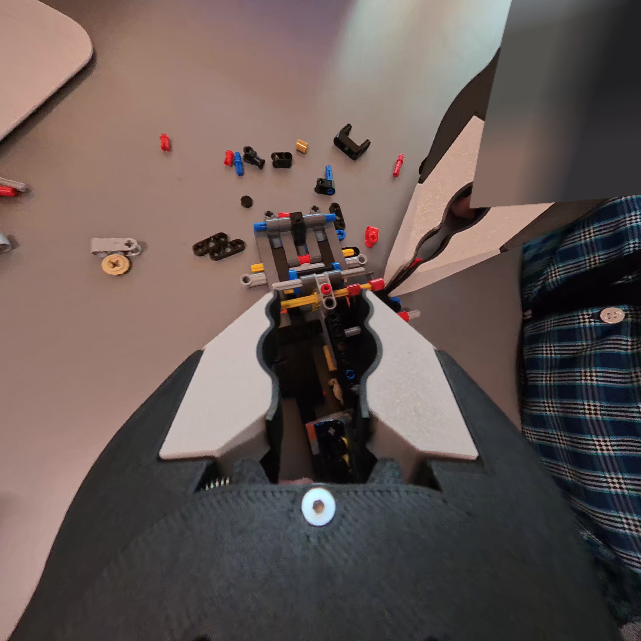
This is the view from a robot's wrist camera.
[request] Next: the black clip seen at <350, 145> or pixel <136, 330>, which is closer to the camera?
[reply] pixel <136, 330>
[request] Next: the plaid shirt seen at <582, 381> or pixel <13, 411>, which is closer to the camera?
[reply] pixel <13, 411>
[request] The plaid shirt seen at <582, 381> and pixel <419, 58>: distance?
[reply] 346 mm
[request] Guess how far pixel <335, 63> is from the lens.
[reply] 252 mm
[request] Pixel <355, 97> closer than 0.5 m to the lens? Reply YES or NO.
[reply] YES
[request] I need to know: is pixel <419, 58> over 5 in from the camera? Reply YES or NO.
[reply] YES
